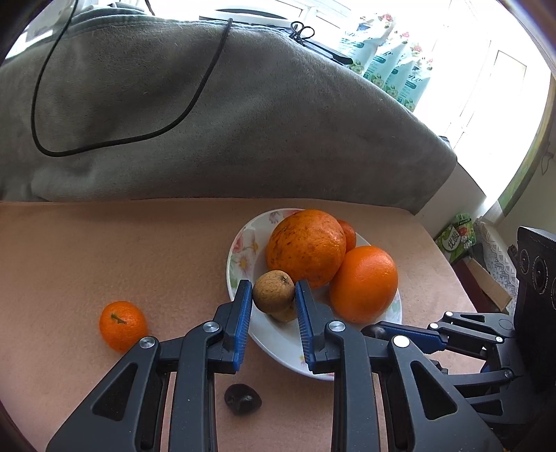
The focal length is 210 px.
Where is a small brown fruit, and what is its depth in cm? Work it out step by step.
Position in the image: (273, 289)
Edge pixels: (269, 271), (277, 312)
Size in pixels = √((277 - 269)² + (312 - 271)²) = 42 px
Actual size ≈ 2.4 cm
Depth = focal length · actual size / size in pixels = 210 · 2.4 / 42 = 12.0 cm
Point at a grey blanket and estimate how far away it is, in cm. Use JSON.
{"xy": [280, 121], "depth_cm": 17.1}
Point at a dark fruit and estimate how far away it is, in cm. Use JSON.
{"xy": [242, 399], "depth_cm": 10.2}
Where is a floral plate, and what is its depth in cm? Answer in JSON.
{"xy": [278, 339], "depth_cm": 13.8}
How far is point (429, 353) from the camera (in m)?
0.104
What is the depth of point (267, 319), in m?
0.152
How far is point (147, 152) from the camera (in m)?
0.151
